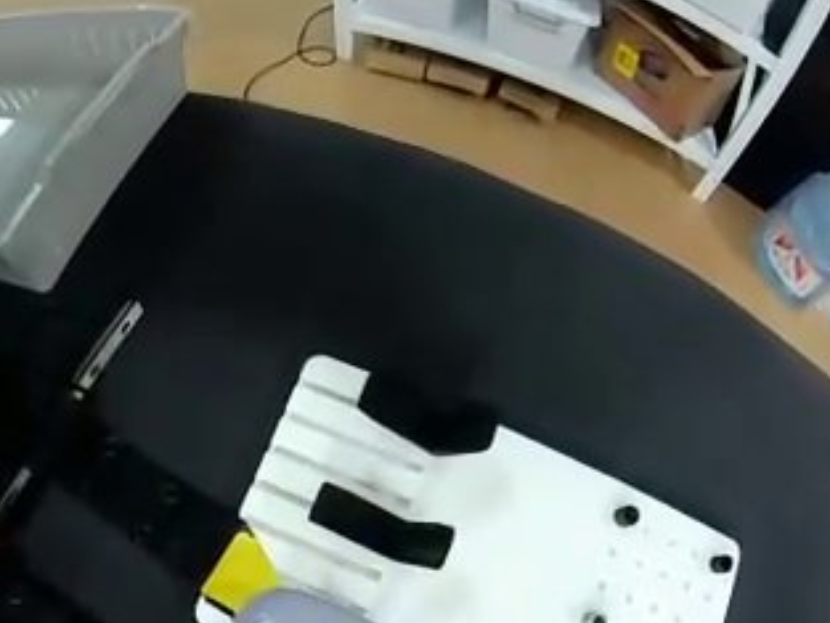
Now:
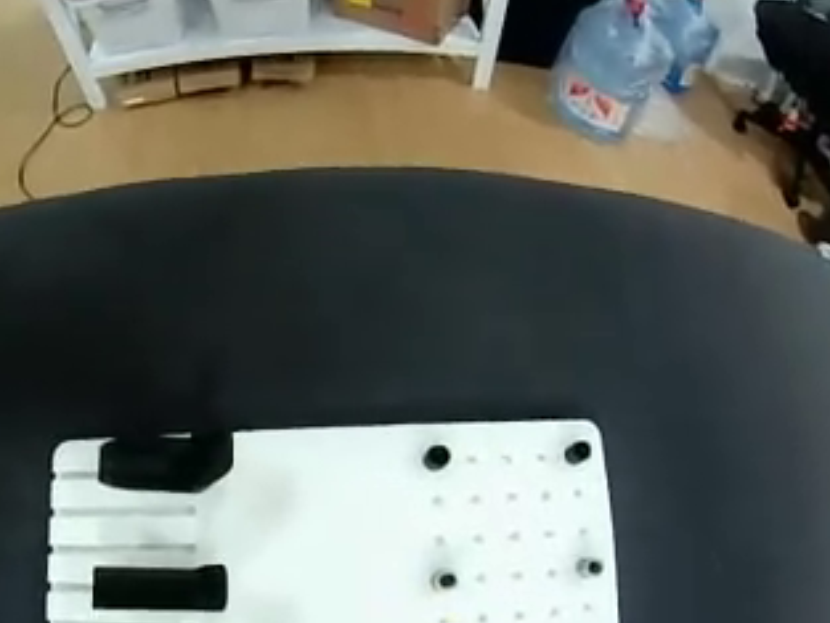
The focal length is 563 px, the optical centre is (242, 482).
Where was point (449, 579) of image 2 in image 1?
[599, 621]
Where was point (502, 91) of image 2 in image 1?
[715, 211]
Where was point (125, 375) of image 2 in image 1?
[393, 322]
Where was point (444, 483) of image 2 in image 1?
[622, 540]
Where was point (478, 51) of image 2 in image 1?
[710, 165]
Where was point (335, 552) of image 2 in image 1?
[522, 559]
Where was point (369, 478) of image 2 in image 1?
[572, 507]
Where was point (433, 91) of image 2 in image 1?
[656, 182]
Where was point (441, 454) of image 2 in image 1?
[631, 515]
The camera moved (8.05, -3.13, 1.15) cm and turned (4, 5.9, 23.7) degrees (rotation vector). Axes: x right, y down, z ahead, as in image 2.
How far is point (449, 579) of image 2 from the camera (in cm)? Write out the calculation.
Match in image 1: (599, 621)
Lens distortion: too large to triangulate
Depth by eye: about 24.8 cm
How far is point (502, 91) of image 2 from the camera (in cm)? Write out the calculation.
Match in image 1: (715, 211)
Lens distortion: too large to triangulate
Depth by eye: about 121.4 cm
